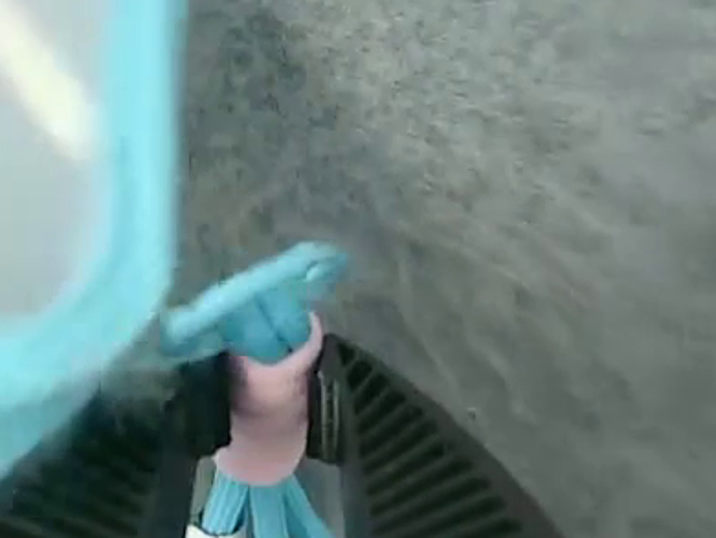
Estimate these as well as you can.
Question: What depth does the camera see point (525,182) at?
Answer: 0.207 m.

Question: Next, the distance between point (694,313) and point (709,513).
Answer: 0.044 m.

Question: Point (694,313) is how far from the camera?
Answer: 0.194 m.

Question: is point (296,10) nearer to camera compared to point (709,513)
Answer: No.

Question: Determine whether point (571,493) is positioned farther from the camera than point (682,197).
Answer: No.

